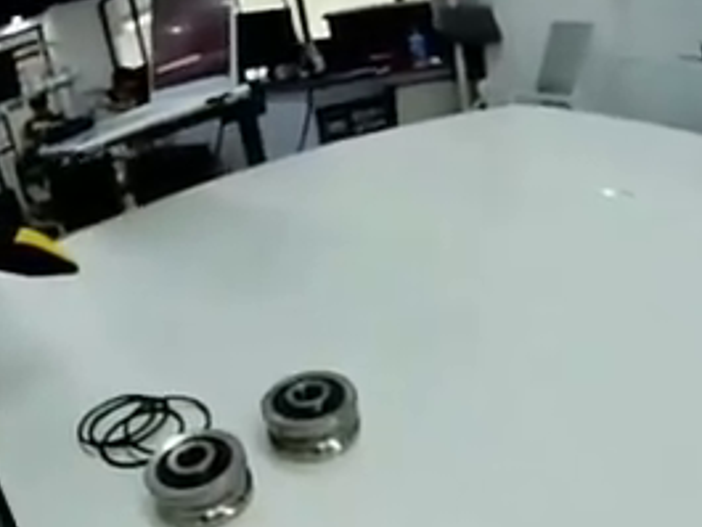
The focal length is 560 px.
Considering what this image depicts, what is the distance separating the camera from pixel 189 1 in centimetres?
81.5

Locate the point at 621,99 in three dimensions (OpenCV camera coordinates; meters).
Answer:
(0.997, -0.654, 1.858)

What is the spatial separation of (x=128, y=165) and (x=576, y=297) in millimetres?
2930

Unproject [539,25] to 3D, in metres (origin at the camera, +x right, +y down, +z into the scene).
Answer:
(0.832, -1.080, 2.223)

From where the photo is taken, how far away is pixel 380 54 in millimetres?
2815

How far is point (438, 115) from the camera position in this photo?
2541mm

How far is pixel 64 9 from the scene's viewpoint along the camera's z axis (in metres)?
4.52

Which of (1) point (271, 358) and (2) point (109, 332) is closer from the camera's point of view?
(1) point (271, 358)

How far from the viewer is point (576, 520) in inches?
6.90

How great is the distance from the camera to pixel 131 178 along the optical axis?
285.1 centimetres

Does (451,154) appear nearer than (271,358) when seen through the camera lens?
No

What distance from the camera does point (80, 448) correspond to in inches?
9.47

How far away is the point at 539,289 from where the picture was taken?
345mm

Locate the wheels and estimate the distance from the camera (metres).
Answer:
(202,475), 0.190 metres

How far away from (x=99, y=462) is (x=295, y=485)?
9.9 centimetres

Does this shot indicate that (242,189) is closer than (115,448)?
No

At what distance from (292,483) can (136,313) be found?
221 millimetres

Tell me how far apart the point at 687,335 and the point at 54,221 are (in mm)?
3771
